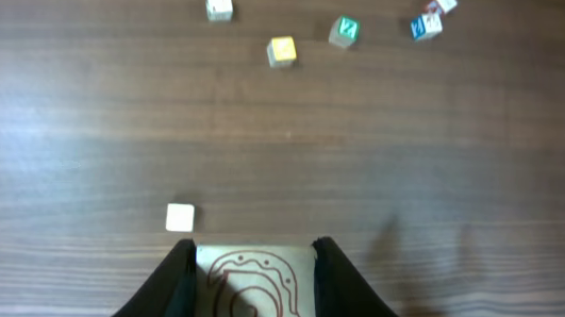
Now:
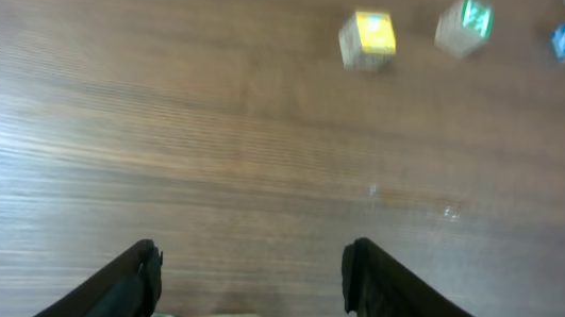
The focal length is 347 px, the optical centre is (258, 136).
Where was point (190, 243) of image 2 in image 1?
[194, 172]
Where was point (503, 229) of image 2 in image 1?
[366, 150]
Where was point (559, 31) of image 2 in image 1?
[412, 23]
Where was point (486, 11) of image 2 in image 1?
[354, 24]
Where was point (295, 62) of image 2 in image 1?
[240, 68]
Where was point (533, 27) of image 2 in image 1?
[399, 19]
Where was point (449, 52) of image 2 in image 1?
[338, 47]
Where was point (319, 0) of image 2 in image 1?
[253, 26]
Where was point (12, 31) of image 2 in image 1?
[86, 74]
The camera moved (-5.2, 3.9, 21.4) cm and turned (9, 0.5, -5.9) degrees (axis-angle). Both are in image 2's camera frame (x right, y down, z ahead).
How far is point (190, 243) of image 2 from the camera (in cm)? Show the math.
In image 1: (194, 172)
Lens distortion: small
With the camera's turn undone = (194, 172) rotated by (-9, -0.5, 5.9) degrees = (183, 221)
Parallax in y = 221 - 243 = -22 px
Pixels from centre = 221 - 136 = 85 px
Depth = (focal length * move down - pixels from centre * move ahead) / parallax = (347 * 3.9 - 85 * 21.4) / (-22) = (1353.3 - 1819) / (-22) = -465.7 / (-22) = 21.2 cm
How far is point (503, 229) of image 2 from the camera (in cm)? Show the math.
In image 1: (366, 150)
Lens distortion: small
With the camera's turn undone = (366, 150) rotated by (-9, -0.5, 5.9) degrees = (360, 216)
Parallax in x = 360 - 503 = -143 px
Pixels from centre = 360 - 258 = 102 px
Depth = (focal length * move right - pixels from centre * move ahead) / parallax = (347 * (-5.2) - 102 * 21.4) / (-143) = (-1804.4 - 2182.8) / (-143) = -3987.2 / (-143) = 27.9 cm
